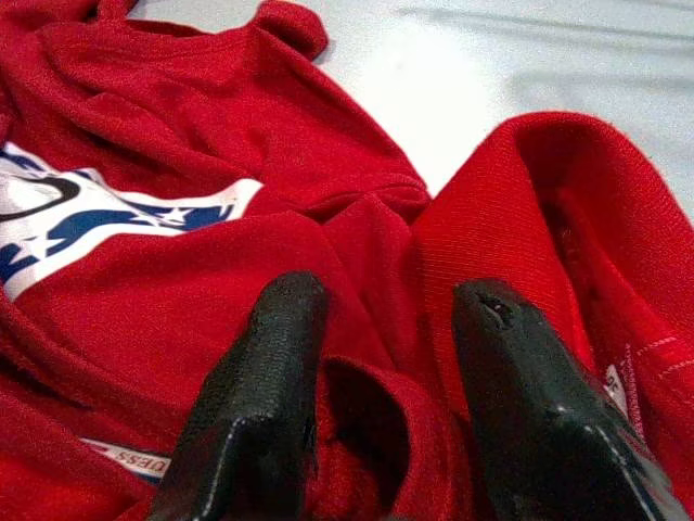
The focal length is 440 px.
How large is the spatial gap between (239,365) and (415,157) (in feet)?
0.454

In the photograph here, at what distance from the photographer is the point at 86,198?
0.152 metres

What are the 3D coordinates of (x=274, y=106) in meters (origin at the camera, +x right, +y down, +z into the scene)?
(-0.034, -0.071, 0.199)

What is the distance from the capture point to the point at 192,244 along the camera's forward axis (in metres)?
0.127

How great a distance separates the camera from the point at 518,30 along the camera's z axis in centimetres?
22.7

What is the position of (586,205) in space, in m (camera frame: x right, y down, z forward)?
(0.062, -0.015, 0.115)

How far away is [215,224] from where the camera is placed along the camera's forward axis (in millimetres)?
132

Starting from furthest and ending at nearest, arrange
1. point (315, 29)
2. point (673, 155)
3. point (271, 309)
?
point (315, 29), point (673, 155), point (271, 309)

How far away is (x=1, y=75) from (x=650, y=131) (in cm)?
27.5

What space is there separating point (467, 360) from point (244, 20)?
10.28 inches

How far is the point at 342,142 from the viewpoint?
18.7 cm

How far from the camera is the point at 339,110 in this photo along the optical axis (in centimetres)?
19.3

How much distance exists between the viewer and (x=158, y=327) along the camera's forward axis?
0.111 m

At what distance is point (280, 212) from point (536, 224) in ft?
0.259

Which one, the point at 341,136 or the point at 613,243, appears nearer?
the point at 613,243

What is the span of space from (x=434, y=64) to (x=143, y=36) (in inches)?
5.61

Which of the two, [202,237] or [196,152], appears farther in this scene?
[196,152]

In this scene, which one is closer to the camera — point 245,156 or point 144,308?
point 144,308

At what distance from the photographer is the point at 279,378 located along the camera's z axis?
63 millimetres

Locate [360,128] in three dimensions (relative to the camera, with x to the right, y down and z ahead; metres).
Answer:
(0.005, -0.057, 0.186)

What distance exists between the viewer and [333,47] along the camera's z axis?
239 millimetres

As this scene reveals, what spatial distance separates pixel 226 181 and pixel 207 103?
0.174 ft

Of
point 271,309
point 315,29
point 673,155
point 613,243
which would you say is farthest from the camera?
point 315,29
